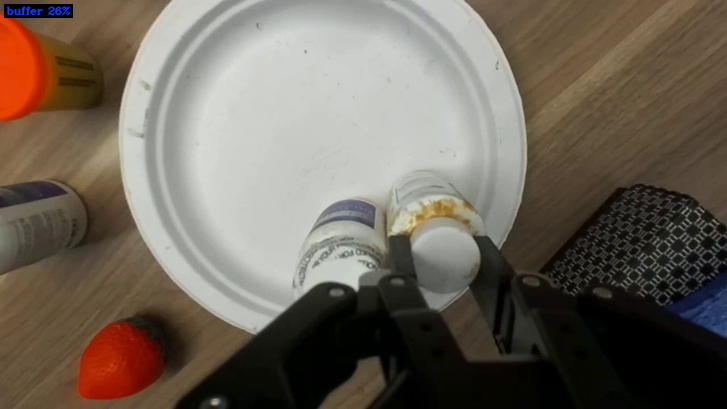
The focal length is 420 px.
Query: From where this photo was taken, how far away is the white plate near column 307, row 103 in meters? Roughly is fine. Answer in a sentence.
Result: The white plate near column 307, row 103 sits about 0.24 meters away.
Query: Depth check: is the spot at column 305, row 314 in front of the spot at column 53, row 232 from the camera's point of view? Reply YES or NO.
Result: YES
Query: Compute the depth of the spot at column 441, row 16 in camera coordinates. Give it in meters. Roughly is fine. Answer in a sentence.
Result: The depth is 0.21 meters.
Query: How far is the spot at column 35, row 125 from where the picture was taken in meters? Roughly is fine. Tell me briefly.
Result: About 0.25 meters.
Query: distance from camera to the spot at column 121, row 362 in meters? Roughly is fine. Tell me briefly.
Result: 0.24 meters or so.
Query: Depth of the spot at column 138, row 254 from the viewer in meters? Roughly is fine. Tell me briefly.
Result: Depth: 0.27 meters.
